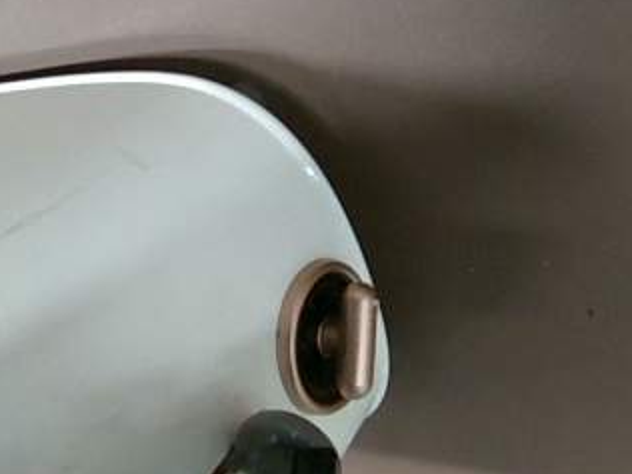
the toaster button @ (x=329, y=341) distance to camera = 200 mm
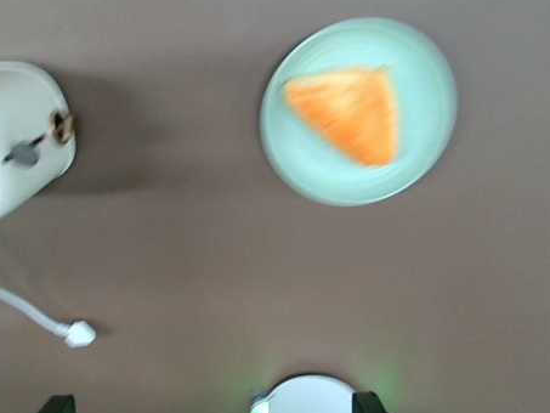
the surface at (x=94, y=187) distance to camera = 586 mm
